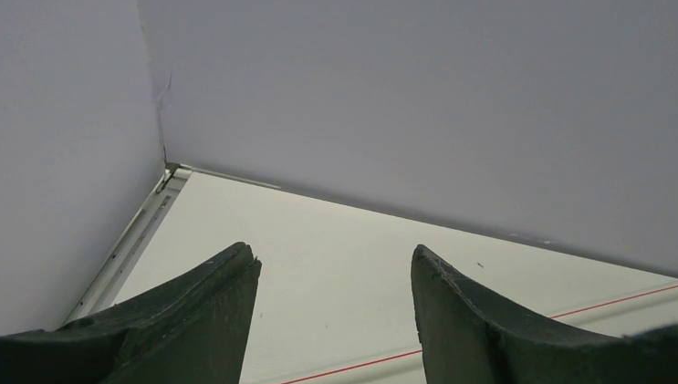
the worktop at pixel column 226, row 211 distance to camera ... 65.8 centimetres
range to the spot at pixel column 492, row 318 ... 7.8 centimetres
